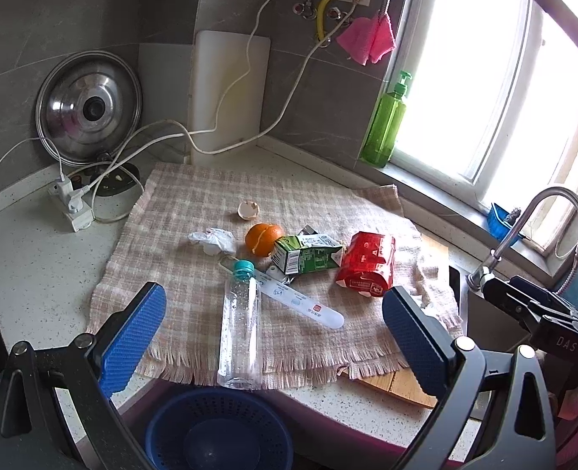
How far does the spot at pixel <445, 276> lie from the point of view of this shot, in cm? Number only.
52.3
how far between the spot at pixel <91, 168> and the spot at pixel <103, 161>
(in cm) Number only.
3.7
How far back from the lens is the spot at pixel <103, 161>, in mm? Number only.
511
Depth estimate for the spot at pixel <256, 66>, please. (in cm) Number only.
61.0
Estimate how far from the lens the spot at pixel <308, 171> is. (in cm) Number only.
76.7
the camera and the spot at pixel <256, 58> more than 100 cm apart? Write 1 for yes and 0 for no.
0
